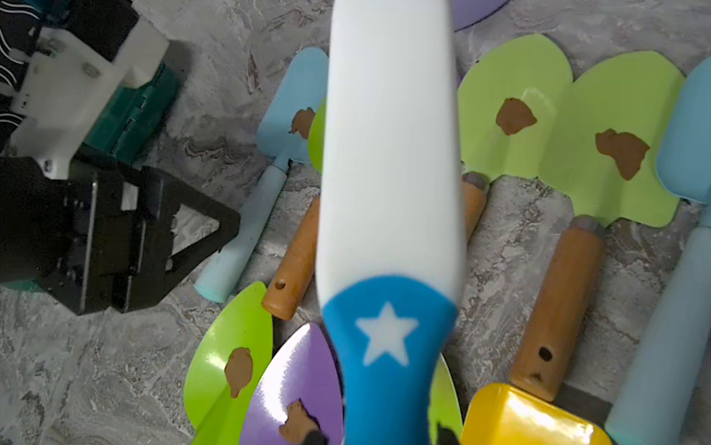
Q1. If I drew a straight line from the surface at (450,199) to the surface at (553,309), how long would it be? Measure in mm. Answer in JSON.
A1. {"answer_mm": 156}

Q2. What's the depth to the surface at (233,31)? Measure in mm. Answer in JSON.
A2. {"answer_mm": 483}

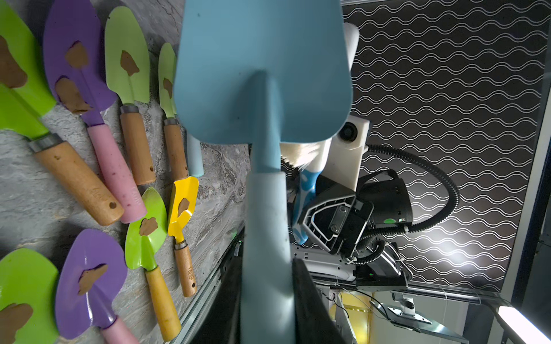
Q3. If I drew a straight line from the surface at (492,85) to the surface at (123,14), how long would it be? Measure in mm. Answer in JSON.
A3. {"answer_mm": 982}

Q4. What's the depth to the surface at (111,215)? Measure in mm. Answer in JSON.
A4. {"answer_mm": 187}

